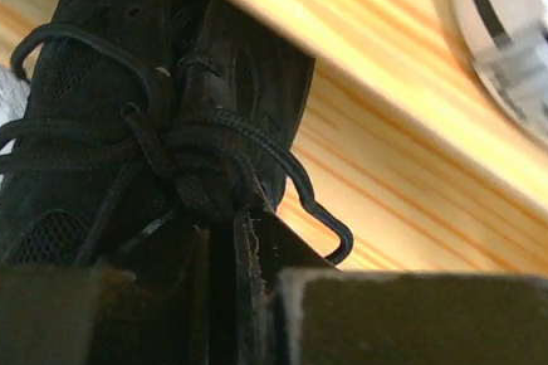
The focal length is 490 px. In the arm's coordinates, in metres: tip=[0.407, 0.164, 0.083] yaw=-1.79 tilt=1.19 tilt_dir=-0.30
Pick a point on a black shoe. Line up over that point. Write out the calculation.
Black shoe: pixel (165, 106)
Spot straight below the gripper: (224, 185)
Offset right in the picture ≈ -0.021 m
Offset up in the picture ≈ 0.012 m
Picture right, in the arm's axes = (cos(yaw), sin(yaw)) = (cos(-1.79), sin(-1.79)) = (-0.217, -0.976)
Picture up, in the arm's axes = (-sin(yaw), cos(yaw)) = (0.976, -0.217)
Move = offset right · picture right + offset up · picture up = -0.021 · (-0.217, -0.976) + 0.012 · (0.976, -0.217) = (0.016, 0.018) m
Goal = tip + move = (0.407, 0.164) + (0.016, 0.018) = (0.423, 0.182) m
Length of the move = √(0.016² + 0.018²) = 0.024 m
Lined up before the move (within 0.02 m)? 0.024 ≥ 0.02, so no
